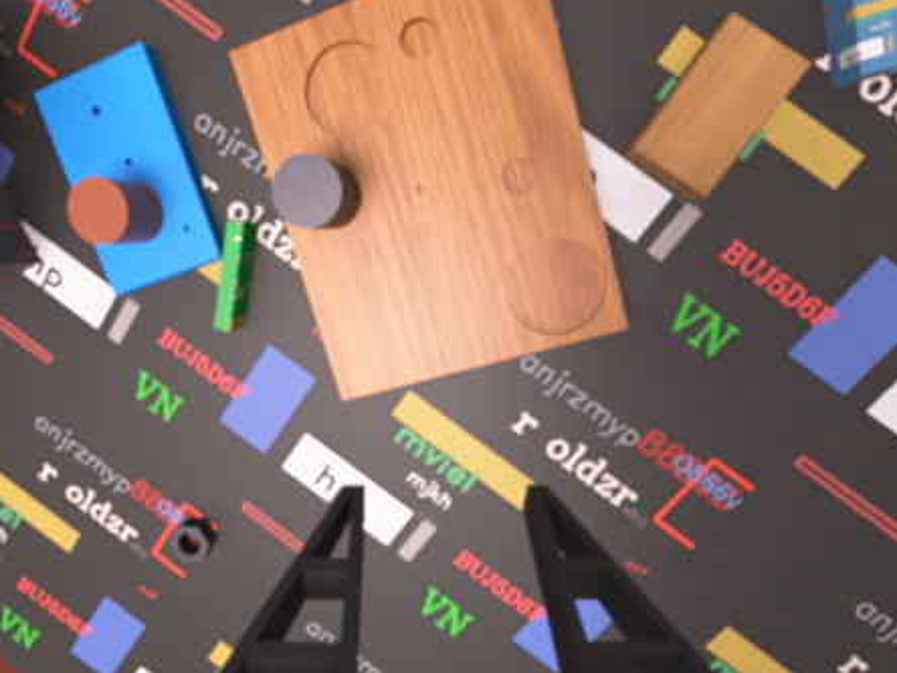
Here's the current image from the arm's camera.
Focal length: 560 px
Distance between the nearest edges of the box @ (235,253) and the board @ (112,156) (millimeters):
6
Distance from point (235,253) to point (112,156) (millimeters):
98
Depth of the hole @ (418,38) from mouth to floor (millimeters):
8
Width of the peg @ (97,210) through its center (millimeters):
36
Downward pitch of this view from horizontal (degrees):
79
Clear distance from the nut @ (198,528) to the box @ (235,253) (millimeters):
139
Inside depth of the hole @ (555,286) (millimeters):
5
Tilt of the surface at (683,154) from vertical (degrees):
90
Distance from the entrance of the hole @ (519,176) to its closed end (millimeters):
5
